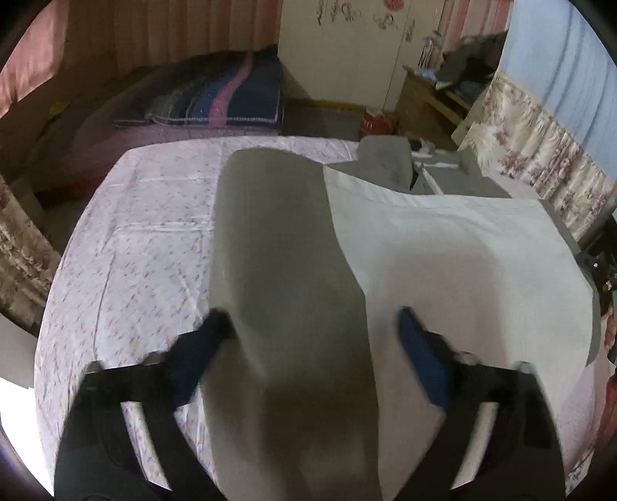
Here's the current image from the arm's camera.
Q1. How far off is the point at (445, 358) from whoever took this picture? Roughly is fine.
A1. Around 0.07 m

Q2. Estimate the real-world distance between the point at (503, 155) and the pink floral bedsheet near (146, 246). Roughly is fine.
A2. Around 0.71 m

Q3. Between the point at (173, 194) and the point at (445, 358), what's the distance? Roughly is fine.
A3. Around 0.31 m

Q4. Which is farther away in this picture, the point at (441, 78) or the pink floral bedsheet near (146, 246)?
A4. The point at (441, 78)

